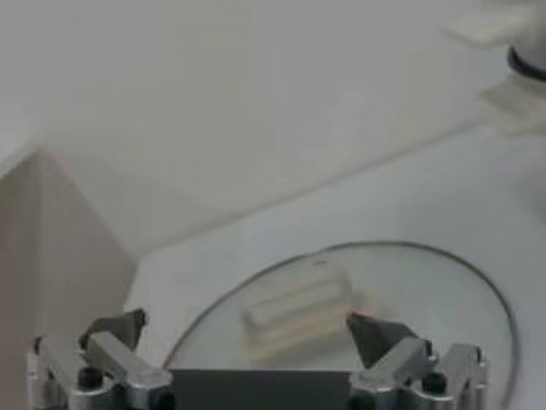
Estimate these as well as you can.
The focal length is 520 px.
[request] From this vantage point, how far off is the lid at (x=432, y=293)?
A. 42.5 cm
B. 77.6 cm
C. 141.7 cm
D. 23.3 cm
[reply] A.
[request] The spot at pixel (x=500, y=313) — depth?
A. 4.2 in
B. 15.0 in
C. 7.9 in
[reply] B.
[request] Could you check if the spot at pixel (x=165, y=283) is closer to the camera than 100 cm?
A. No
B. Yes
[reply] B.
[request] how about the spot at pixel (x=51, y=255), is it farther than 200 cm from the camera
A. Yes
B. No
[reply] B.
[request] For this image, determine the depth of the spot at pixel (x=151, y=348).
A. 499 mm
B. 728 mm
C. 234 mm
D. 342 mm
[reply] A.
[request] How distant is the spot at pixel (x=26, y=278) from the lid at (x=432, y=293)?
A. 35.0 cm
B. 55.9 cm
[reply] B.
